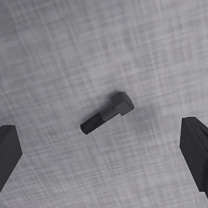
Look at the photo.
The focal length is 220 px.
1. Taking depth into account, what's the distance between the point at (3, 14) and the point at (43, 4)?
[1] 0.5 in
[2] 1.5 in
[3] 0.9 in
[3] 0.9 in
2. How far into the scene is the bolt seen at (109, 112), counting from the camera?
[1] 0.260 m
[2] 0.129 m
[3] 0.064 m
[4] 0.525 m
[2] 0.129 m
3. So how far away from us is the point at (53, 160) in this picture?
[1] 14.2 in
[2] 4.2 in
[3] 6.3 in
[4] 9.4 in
[3] 6.3 in
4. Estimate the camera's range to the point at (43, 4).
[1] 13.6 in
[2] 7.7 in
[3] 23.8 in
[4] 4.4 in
[4] 4.4 in
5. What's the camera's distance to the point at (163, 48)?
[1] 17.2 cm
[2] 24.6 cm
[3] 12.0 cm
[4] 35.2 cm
[3] 12.0 cm
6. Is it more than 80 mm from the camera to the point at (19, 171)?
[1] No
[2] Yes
[2] Yes
